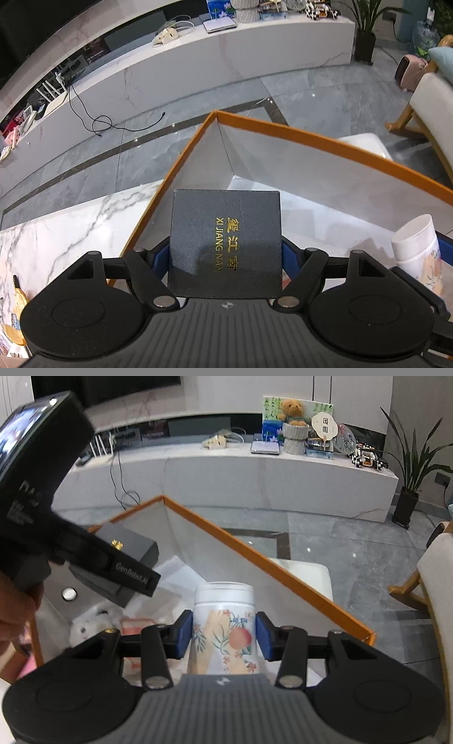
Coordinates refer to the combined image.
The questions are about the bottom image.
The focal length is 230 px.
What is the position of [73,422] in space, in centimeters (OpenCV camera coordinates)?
(-7.1, -6.5, 7.4)

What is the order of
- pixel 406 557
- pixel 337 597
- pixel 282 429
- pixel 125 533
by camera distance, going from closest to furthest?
pixel 125 533, pixel 337 597, pixel 406 557, pixel 282 429

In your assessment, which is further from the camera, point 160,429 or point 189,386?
point 160,429

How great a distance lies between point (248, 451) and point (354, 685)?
3.957 feet

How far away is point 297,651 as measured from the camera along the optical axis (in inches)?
2.98

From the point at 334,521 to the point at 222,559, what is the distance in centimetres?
109.1

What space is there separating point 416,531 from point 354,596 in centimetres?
84.3

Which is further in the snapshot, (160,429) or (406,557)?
(160,429)

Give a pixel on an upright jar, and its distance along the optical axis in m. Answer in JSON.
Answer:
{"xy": [224, 631], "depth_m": 0.123}

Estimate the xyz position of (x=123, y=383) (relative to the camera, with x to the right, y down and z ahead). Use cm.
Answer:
(-59.0, -101.7, 90.6)

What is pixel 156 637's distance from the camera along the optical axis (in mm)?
87

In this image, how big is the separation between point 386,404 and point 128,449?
1.656m

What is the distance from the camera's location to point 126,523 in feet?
0.896

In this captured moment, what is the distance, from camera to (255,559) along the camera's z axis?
202mm

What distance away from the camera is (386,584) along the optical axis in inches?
31.53

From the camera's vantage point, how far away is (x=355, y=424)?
991 mm

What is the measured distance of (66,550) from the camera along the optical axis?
98mm

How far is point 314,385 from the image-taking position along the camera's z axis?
89.1cm
